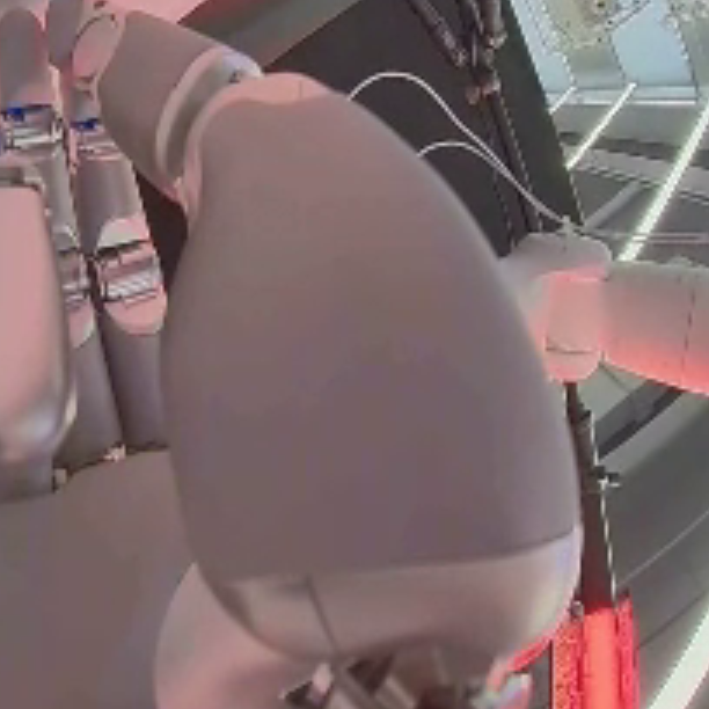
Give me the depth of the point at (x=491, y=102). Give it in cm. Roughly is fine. 67 centimeters
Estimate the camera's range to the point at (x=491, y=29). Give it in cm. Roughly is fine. 62 centimeters
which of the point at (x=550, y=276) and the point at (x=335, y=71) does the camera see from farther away the point at (x=335, y=71)
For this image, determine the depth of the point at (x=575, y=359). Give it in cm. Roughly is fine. 49 centimeters
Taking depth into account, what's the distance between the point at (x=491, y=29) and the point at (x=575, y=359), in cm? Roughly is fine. 40 centimeters
